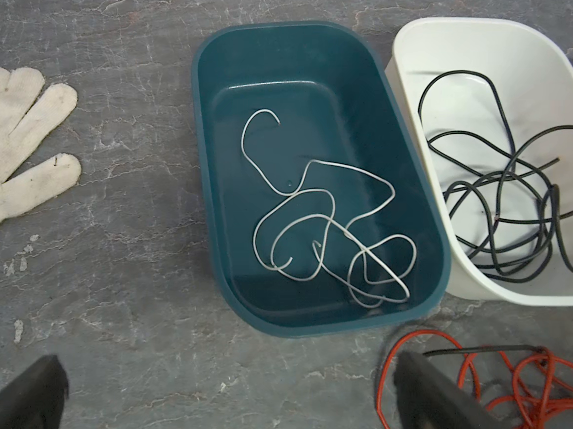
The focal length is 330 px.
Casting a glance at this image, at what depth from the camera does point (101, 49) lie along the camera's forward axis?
321mm

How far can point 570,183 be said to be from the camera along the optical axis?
34.7 cm

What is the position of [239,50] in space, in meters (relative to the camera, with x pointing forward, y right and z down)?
(0.299, -0.045, -0.144)

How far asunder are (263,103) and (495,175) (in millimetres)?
222

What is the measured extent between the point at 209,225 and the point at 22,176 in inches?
7.36

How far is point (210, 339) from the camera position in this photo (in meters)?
0.26

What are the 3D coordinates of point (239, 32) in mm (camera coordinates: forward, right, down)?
(284, -42, -152)

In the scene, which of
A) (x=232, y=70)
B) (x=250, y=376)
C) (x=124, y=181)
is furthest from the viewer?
(x=232, y=70)

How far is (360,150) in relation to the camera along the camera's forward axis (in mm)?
330

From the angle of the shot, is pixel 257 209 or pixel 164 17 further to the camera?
pixel 164 17

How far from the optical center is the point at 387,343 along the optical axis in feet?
0.96

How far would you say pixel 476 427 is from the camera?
7.8 centimetres

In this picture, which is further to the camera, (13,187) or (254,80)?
(254,80)

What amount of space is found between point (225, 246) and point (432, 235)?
153mm

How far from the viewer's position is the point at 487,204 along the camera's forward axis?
336 mm

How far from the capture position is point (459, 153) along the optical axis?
1.206 ft

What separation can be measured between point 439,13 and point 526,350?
360 mm

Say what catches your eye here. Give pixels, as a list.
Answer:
- white cable (347,172)
